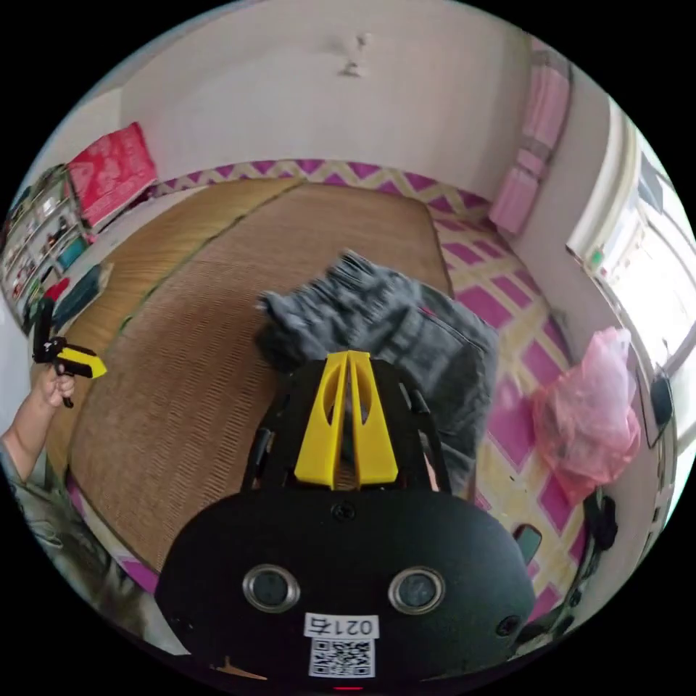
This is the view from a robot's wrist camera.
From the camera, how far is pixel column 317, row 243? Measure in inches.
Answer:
about 29.1 in
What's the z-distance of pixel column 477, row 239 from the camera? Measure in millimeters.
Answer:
about 1044 mm
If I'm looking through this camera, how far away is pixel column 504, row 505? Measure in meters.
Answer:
about 0.303 m
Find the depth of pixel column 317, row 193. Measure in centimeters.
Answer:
about 113.3 cm
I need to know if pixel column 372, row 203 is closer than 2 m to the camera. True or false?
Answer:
true
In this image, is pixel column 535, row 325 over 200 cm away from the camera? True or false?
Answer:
false
